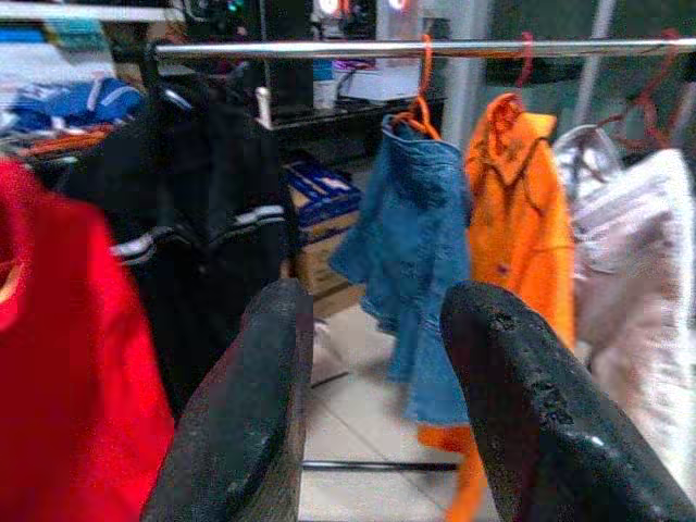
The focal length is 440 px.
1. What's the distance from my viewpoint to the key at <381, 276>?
I can't tell, because I don't see any key.
